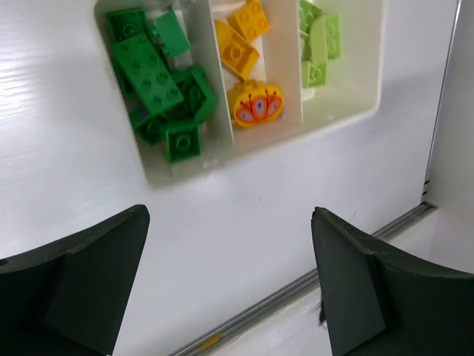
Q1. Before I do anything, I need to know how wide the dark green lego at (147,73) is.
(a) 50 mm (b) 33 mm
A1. b

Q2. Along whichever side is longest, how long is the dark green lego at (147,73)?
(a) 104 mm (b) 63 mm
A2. b

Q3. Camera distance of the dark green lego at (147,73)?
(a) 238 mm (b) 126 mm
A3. a

